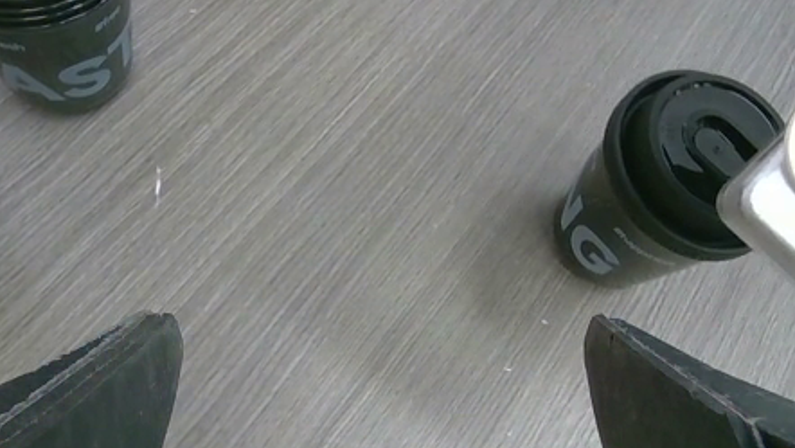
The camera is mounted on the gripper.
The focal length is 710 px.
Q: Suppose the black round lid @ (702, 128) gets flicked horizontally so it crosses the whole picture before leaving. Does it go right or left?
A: Left.
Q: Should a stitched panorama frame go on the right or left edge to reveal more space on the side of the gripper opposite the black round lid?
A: Left.
